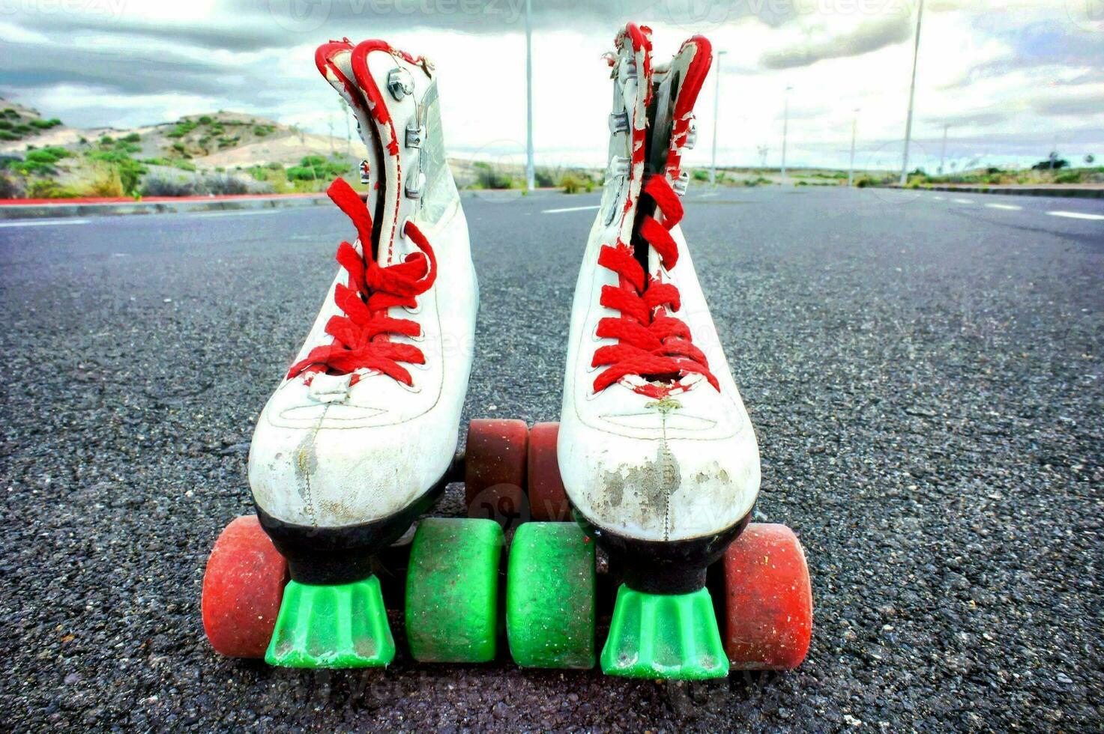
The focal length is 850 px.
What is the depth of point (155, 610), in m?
0.383
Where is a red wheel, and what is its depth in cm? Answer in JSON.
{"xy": [766, 599], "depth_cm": 33.9}
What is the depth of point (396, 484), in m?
0.334
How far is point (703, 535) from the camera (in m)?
0.312
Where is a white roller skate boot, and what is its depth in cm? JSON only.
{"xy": [655, 386], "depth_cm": 35.3}
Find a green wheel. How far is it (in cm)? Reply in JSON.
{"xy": [551, 596], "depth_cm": 34.5}
